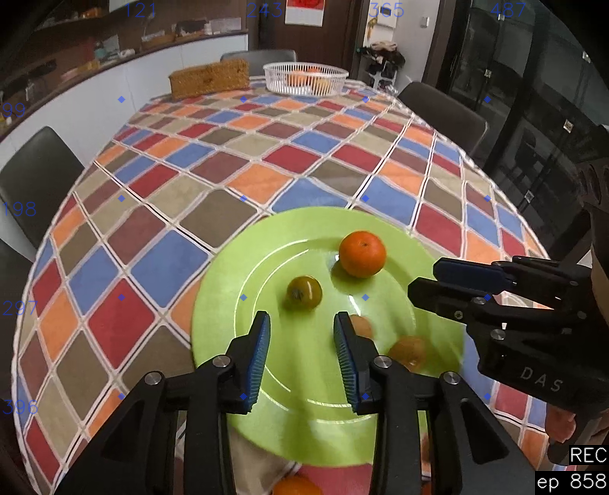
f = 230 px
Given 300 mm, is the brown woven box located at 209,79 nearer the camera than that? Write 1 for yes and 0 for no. 0
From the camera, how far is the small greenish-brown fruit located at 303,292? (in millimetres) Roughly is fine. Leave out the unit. 166
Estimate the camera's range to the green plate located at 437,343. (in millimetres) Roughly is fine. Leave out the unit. 160
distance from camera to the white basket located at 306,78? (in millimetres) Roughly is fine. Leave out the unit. 501
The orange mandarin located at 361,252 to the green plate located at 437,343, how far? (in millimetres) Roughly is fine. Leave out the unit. 100
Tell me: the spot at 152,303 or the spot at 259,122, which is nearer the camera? spot at 152,303
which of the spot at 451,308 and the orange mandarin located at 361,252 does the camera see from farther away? orange mandarin located at 361,252
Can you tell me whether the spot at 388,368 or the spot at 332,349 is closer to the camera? spot at 388,368
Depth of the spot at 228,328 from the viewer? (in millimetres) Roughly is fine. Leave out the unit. 159
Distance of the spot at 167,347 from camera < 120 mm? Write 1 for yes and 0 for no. 0
